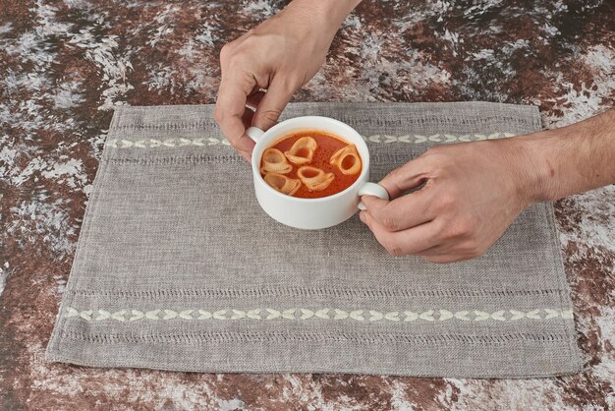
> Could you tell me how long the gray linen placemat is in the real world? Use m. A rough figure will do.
0.46 metres
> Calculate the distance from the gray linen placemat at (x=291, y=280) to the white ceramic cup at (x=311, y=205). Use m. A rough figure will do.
0.10 metres
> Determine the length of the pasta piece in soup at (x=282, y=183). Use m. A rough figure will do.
0.03 metres
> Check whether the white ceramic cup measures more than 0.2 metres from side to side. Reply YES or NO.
NO
